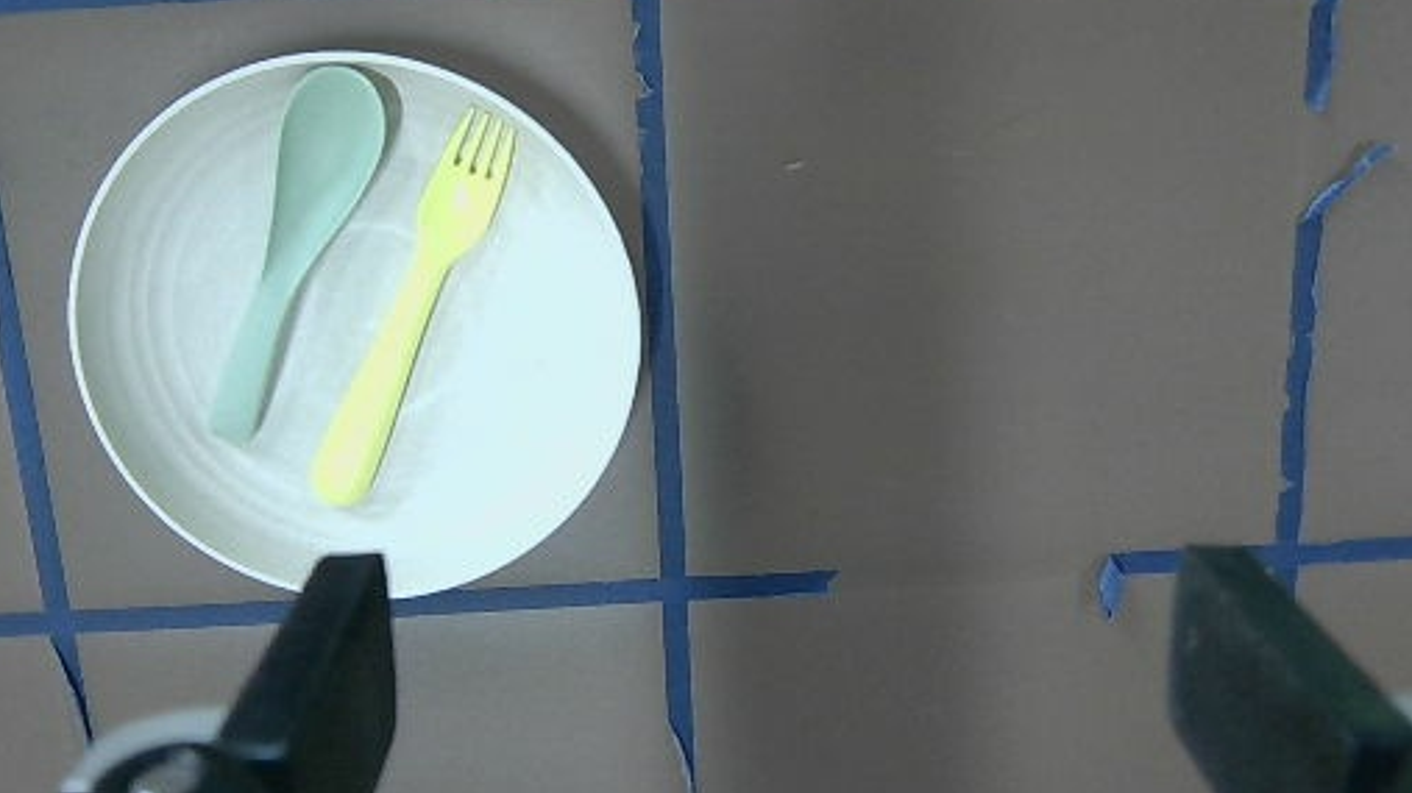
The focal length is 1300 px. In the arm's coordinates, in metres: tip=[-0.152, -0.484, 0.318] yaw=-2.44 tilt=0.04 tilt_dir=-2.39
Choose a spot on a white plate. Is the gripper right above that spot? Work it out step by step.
White plate: at (516, 407)
Going straight down, the gripper lands at: (705, 193)
Gap right in the image ≈ -0.071 m
Gap up in the image ≈ -0.078 m
Image right, in the arm's axes = (cos(yaw), sin(yaw)) = (cos(-2.44), sin(-2.44)) = (-0.764, -0.645)
Image up, in the arm's axes = (-sin(yaw), cos(yaw)) = (0.645, -0.764)
Move = gap right × image right + gap up × image up = -0.071 × (-0.764, -0.645) + (-0.078) × (0.645, -0.764) = (0.004, 0.105) m
New position = tip + move = (-0.152, -0.484) + (0.004, 0.105) = (-0.148, -0.379) m
Distance to move = √(0.004² + 0.105²) = 0.105 m
Lined up (within 0.02 m)? 0.105 ≥ 0.02, so no
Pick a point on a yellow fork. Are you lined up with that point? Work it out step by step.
Yellow fork: at (469, 185)
Going straight down, the gripper lands at: (705, 193)
Gap right in the image ≈ -0.084 m
Gap up in the image ≈ 0.006 m
Image right, in the arm's axes = (cos(yaw), sin(yaw)) = (cos(-2.44), sin(-2.44)) = (-0.764, -0.645)
Image up, in the arm's axes = (-sin(yaw), cos(yaw)) = (0.645, -0.764)
Move = gap right × image right + gap up × image up = -0.084 × (-0.764, -0.645) + 0.006 × (0.645, -0.764) = (0.068, 0.050) m
New position = tip + move = (-0.152, -0.484) + (0.068, 0.050) = (-0.084, -0.434) m
Distance to move = √(0.068² + 0.050²) = 0.084 m
Lined up (within 0.02 m)? 0.084 ≥ 0.02, so no
